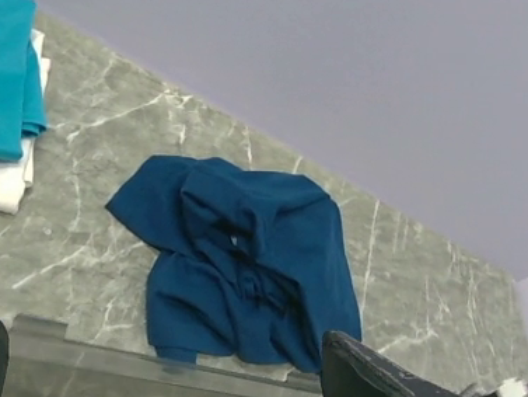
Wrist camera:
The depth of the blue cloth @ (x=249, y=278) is 51.7 centimeters.
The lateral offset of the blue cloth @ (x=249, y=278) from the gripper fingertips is 6.4 centimeters to the right.
